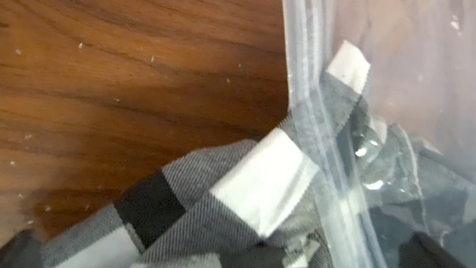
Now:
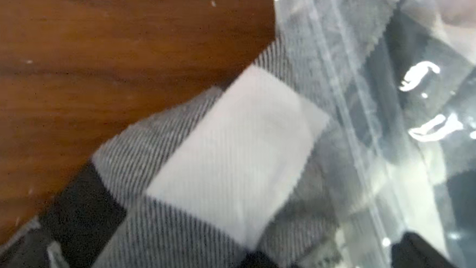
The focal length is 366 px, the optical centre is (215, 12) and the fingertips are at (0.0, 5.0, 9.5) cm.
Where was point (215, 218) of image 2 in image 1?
[247, 217]
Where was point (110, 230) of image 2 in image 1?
[175, 216]
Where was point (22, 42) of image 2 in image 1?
[116, 87]
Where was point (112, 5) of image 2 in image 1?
[170, 72]
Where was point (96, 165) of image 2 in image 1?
[165, 175]
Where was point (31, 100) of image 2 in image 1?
[114, 124]
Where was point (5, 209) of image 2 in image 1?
[81, 197]
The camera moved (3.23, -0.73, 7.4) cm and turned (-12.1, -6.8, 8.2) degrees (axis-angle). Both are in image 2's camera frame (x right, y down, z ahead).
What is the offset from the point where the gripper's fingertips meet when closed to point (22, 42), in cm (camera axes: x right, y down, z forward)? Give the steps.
Match in image 1: (116, 87)
Lens distortion: small
Corrected for the turn = (116, 87) rotated by (12.1, 6.8, -8.2) degrees = (169, 18)
Disparity in x = 169 − 22 = 147 px
Pixels from centre = 169 − 215 = -46 px
Depth = (focal length × move right − pixels from centre × move ahead) / disparity = (366 × 3.23 − (-46) × 7.4) / 147 = (1182.18 − (-340.4)) / 147 = 1522.58 / 147 = 10.4 cm
Right of the camera = (x − centre x) × depth / focal length = (22 − 215) × 10.4 / 366 = -5.5 cm
Down from the camera = (y − centre y) × depth / focal length = (42 − 12) × 10.4 / 366 = 0.9 cm
From the fingertips = (right, down, depth) − fingertips = (-5.5, 0.9, 10.4) − (0.0, 5.0, 9.5) = (-5.5, -4.1, 0.9) cm
Between the fingers? no
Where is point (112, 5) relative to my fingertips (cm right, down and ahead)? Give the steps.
Match in image 1: (170, 72)
Lens distortion: small
Corrected for the turn = (170, 72) rotated by (12.1, 6.8, -8.2) degrees = (217, -3)
Disparity in x = 217 − 112 = 105 px
Pixels from centre = 217 − 215 = 2 px
Depth = (focal length × move right − pixels from centre × move ahead) / disparity = (366 × 3.23 − 2 × 7.4) / 105 = (1182.18 − 14.8) / 105 = 1167.38 / 105 = 11.1 cm
Right of the camera = (x − centre x) × depth / focal length = (112 − 215) × 11.1 / 366 = -3.1 cm
Down from the camera = (y − centre y) × depth / focal length = (5 − 12) × 11.1 / 366 = -0.2 cm
From the fingertips = (right, down, depth) − fingertips = (-3.1, -0.2, 11.1) − (0.0, 5.0, 9.5) = (-3.1, -5.2, 1.6) cm
Between the fingers? no
